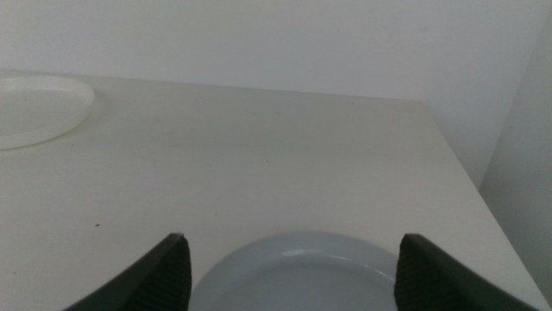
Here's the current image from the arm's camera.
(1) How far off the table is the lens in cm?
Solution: 23.5 cm
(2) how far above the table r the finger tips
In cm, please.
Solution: 14.7 cm
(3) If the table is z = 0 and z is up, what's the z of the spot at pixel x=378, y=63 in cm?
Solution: 5.8 cm
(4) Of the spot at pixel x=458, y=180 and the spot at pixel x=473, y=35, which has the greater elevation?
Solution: the spot at pixel x=473, y=35
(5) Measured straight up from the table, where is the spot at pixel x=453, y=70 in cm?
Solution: 5.6 cm
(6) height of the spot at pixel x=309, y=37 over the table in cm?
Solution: 9.0 cm
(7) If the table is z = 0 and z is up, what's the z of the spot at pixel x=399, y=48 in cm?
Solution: 8.3 cm
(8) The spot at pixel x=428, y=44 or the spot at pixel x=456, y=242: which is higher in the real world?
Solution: the spot at pixel x=428, y=44
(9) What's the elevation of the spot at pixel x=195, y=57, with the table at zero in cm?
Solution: 4.7 cm
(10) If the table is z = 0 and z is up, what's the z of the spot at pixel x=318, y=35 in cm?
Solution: 9.5 cm
